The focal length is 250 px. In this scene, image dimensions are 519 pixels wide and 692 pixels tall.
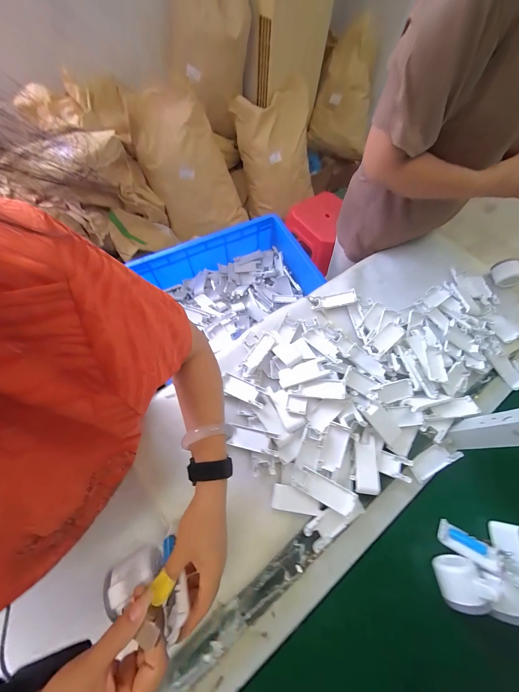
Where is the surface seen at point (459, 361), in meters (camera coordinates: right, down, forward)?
(0.438, 0.034, 0.543)

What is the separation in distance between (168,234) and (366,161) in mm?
1063

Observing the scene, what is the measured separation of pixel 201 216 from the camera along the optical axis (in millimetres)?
1387

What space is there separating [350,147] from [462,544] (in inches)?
85.71

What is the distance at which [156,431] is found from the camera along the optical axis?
47.5 centimetres

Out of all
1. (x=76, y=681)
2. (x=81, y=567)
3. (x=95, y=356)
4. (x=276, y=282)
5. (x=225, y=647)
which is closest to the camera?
(x=95, y=356)

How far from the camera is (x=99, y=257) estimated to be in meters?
0.183

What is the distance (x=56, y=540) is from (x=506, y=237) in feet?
3.863

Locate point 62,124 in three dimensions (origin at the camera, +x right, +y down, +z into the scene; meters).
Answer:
(-0.750, -0.843, 0.946)

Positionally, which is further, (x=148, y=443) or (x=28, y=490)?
(x=148, y=443)

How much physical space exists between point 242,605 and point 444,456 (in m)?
0.440

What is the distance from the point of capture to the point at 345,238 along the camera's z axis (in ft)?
2.614

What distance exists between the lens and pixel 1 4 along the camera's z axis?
2.660 ft

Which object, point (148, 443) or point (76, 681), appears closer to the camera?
point (76, 681)

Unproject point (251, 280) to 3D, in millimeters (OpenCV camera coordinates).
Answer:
(-27, -231, 873)

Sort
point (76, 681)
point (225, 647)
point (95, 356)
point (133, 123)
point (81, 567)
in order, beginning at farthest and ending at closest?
point (133, 123) → point (81, 567) → point (225, 647) → point (76, 681) → point (95, 356)

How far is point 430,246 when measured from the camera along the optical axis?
74.4 centimetres

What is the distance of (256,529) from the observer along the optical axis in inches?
16.63

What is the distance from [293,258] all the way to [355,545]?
2.563ft

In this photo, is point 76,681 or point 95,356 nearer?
point 95,356

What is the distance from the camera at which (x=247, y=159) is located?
54.29 inches

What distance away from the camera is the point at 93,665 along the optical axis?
220mm

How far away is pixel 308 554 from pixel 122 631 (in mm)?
291
